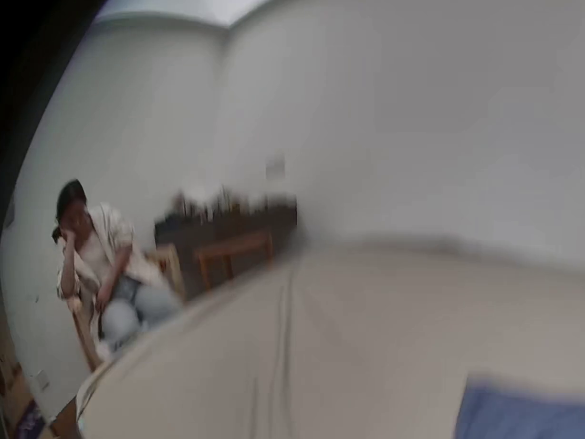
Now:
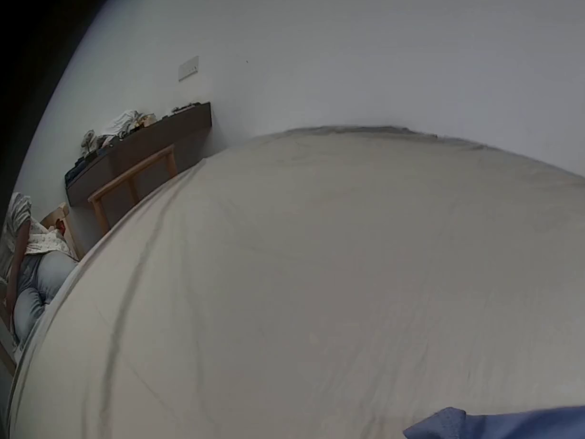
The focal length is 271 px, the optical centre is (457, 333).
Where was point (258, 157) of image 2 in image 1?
[352, 258]
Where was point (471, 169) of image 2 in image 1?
[507, 274]
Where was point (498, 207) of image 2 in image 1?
[524, 300]
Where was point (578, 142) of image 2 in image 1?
out of view
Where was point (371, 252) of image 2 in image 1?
[454, 326]
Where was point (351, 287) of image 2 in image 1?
[447, 341]
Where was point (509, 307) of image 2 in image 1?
[528, 351]
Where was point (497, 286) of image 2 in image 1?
[522, 342]
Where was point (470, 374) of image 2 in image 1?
[508, 376]
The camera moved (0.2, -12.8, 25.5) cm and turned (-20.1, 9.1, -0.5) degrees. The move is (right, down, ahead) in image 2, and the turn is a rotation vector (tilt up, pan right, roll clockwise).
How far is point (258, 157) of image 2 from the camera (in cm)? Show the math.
In image 1: (352, 258)
Lens distortion: too large to triangulate
Depth by eye ≈ 55.2 cm
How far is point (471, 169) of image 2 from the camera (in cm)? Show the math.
In image 1: (507, 274)
Lens distortion: too large to triangulate
Depth by eye ≈ 62.4 cm
